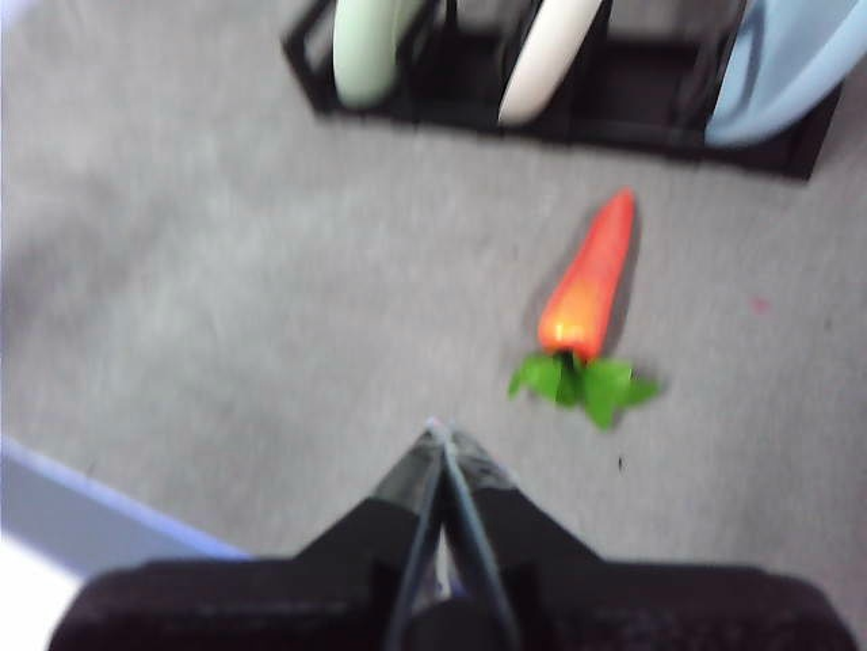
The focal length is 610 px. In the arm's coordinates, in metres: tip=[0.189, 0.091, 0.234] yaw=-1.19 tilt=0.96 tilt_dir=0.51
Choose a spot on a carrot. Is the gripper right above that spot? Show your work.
Carrot: pixel (573, 324)
Spot straight below the gripper: (519, 606)
Gap right in the picture ≈ 0.043 m
Gap up in the picture ≈ 0.142 m
Picture right, in the arm's axes = (cos(yaw), sin(yaw)) = (cos(-1.19), sin(-1.19)) = (0.372, -0.928)
Picture up, in the arm's axes = (-sin(yaw), cos(yaw)) = (0.928, 0.372)
Move = gap right * picture right + gap up * picture up = 0.043 * (0.372, -0.928) + 0.142 * (0.928, 0.372) = (0.148, 0.013) m
Goal = tip + move = (0.189, 0.091) + (0.148, 0.013) = (0.337, 0.104) m
Distance to move = sqrt(0.148^2 + 0.013^2) = 0.149 m
Lined up (within 0.02 m)? 0.149 >= 0.02, so no
